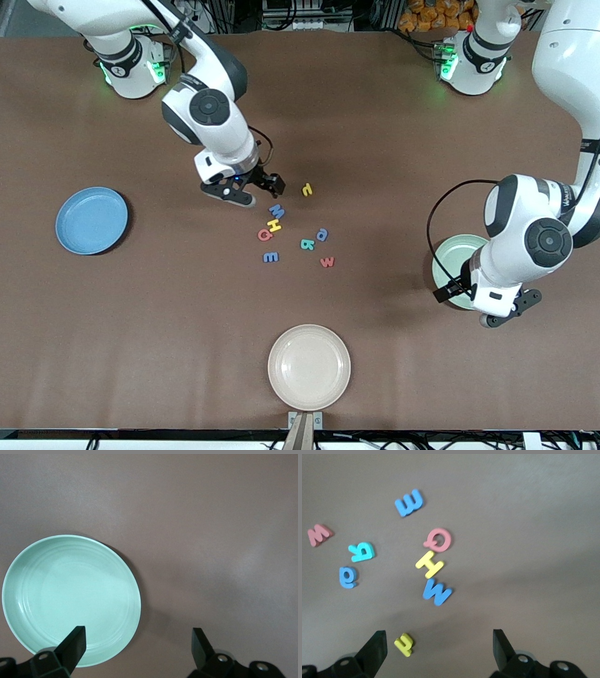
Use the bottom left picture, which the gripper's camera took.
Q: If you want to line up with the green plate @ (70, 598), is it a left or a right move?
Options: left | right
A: left
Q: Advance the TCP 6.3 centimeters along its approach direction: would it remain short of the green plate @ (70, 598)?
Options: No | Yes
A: Yes
